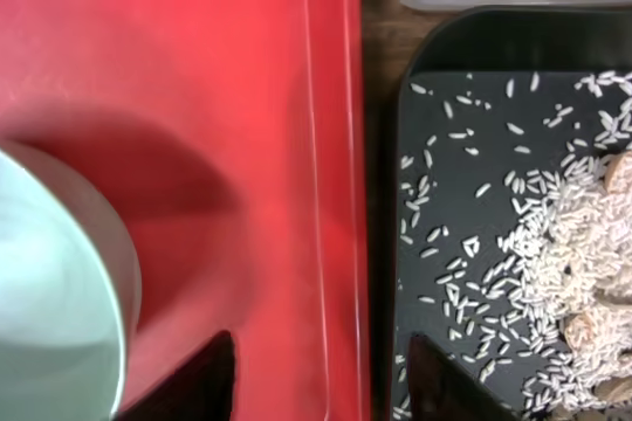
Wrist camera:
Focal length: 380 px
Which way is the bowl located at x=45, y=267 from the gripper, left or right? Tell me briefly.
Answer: My answer: left.
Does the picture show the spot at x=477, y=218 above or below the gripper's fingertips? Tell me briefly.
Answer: In the picture, the spot at x=477, y=218 is above the gripper's fingertips.
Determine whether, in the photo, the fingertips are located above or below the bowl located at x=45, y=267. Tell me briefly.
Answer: In the photo, the fingertips are below the bowl located at x=45, y=267.
